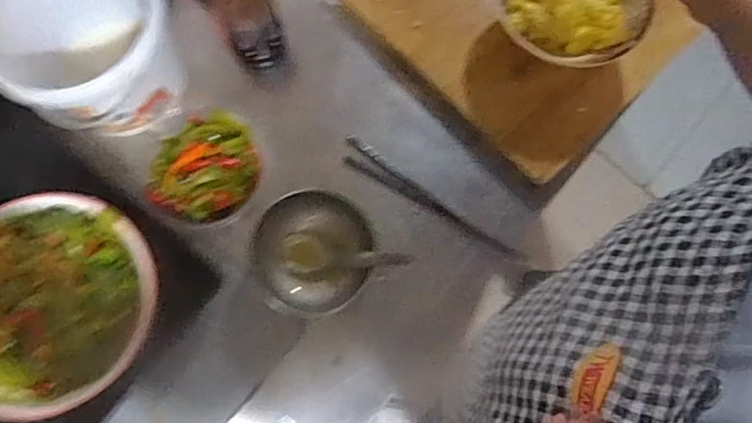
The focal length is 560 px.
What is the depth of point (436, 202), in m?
0.64
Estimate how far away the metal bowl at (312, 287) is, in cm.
58.7
